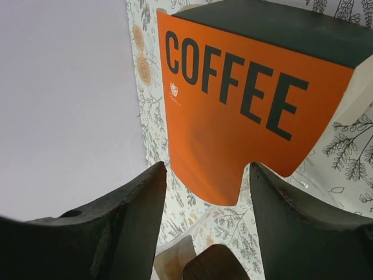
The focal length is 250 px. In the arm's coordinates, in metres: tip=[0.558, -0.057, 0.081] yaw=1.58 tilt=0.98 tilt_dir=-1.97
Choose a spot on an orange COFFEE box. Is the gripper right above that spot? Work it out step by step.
Orange COFFEE box: at (239, 108)
Going straight down, the gripper lands at: (216, 164)
Error right in the picture ~ 0.017 m
Error up in the picture ~ 0.043 m
Picture right, in the arm's axes = (cos(yaw), sin(yaw)) = (cos(1.58), sin(1.58)) = (-0.009, 1.000)
Picture up, in the arm's axes = (-sin(yaw), cos(yaw)) = (-1.000, -0.009)
Move = error right * picture right + error up * picture up = 0.017 * (-0.009, 1.000) + 0.043 * (-1.000, -0.009) = (-0.043, 0.017) m
New position = tip + move = (0.558, -0.057) + (-0.043, 0.017) = (0.515, -0.040) m
Distance to move = sqrt((-0.043)**2 + 0.017**2) = 0.046 m
Lined up (within 0.02 m)? 0.046 >= 0.02, so no
